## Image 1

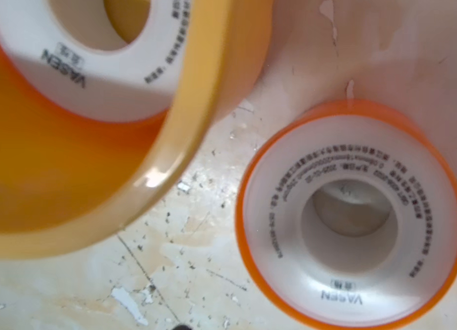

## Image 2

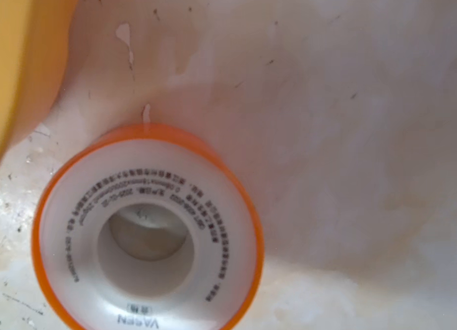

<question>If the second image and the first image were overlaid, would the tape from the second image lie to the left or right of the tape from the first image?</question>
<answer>Left</answer>
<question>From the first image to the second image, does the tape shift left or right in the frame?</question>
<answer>Left</answer>
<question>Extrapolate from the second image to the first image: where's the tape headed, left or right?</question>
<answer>Right</answer>
